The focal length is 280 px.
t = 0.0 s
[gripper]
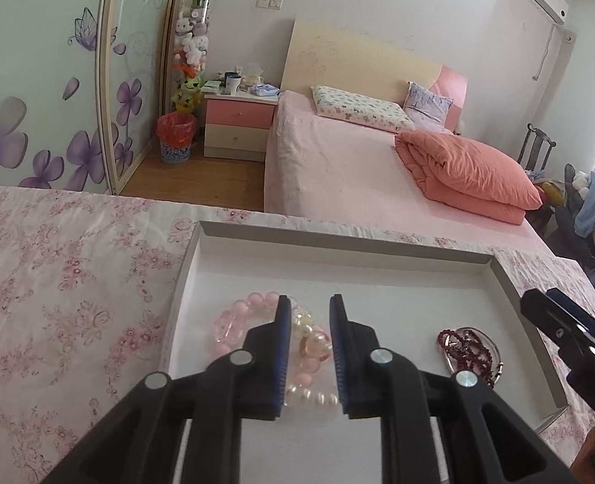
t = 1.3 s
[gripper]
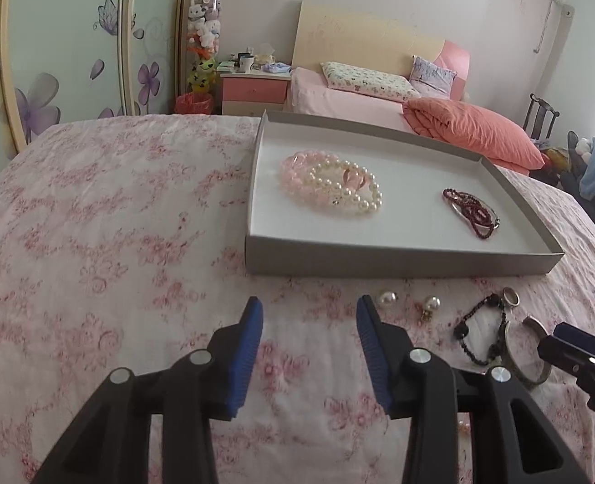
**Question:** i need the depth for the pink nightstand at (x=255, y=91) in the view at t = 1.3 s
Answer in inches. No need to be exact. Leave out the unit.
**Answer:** 66

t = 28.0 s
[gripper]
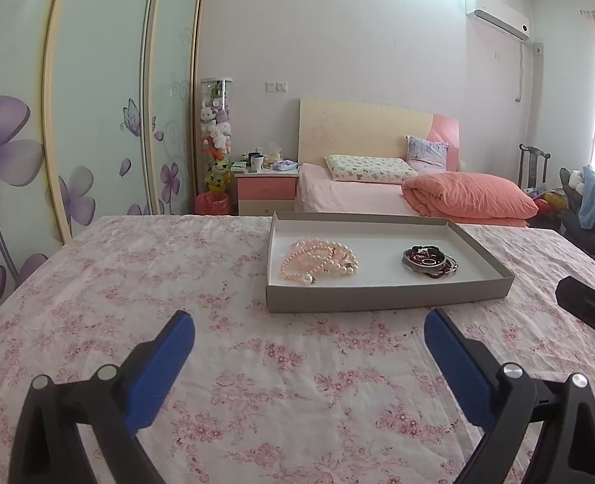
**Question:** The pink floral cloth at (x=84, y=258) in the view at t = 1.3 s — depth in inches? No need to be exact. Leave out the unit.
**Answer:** 7

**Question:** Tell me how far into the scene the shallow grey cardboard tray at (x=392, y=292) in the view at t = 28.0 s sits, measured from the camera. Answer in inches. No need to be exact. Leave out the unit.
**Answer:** 11

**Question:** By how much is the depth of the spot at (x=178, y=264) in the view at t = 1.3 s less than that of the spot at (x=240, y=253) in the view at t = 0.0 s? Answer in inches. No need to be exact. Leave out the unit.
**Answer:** 2

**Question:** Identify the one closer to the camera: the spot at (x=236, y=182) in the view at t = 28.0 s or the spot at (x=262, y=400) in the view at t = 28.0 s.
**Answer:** spot at (x=262, y=400) in the view at t = 28.0 s

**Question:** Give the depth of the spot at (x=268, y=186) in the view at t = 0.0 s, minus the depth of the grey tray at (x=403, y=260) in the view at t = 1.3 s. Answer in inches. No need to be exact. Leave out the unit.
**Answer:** 46

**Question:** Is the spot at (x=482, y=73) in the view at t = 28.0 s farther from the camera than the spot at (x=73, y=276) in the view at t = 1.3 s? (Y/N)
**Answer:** Y.

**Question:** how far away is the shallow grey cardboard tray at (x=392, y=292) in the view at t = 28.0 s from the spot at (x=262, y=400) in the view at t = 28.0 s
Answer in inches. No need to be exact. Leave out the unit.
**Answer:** 7

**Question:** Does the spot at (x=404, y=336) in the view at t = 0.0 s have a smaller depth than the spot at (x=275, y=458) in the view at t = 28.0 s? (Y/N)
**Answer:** N.

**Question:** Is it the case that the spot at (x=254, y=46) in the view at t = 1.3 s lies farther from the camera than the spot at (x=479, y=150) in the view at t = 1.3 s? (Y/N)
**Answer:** Y.

